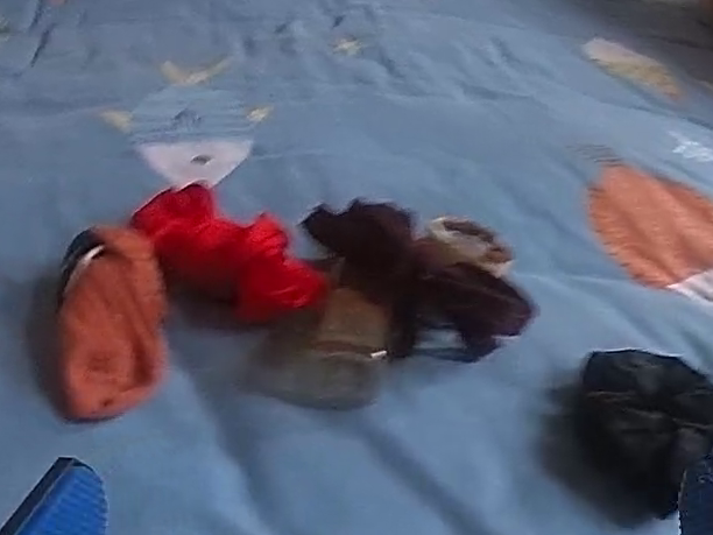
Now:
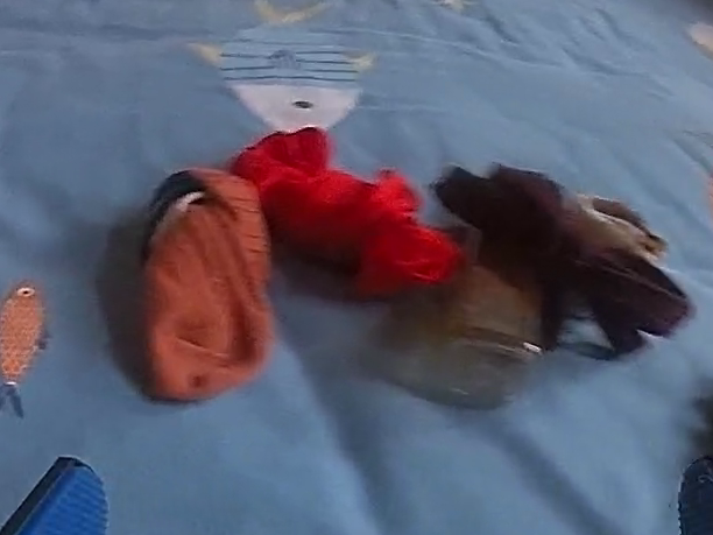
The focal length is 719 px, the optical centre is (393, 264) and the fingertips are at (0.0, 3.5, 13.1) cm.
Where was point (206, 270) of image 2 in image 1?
[108, 311]
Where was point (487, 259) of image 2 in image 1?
[350, 282]
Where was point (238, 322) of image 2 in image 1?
[136, 352]
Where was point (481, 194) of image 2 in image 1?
[338, 227]
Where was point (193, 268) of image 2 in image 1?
[97, 311]
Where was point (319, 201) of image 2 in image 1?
[204, 245]
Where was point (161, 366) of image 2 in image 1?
[74, 393]
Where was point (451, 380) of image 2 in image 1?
[316, 388]
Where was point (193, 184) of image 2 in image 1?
[96, 240]
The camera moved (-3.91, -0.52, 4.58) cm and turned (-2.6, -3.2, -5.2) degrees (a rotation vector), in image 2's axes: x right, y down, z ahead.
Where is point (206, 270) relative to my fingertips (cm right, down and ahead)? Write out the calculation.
Match in image 1: (108, 311)
Lens distortion: too large to triangulate
Depth by eye ≈ 25.0 cm
Right of the camera ≈ -6.7 cm
Down from the camera ≈ 0.2 cm
From the fingertips = (right, down, depth) - fingertips = (-6.7, 0.2, 25.0) - (0.0, 3.5, 13.1) = (-6.7, -3.3, 11.9) cm
Between the fingers? no
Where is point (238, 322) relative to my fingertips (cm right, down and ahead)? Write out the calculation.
Match in image 1: (136, 352)
Lens distortion: too large to triangulate
Depth by eye ≈ 24.7 cm
Right of the camera ≈ -5.5 cm
Down from the camera ≈ 2.0 cm
From the fingertips = (right, down, depth) - fingertips = (-5.5, 2.0, 24.7) - (0.0, 3.5, 13.1) = (-5.5, -1.5, 11.6) cm
Between the fingers? no
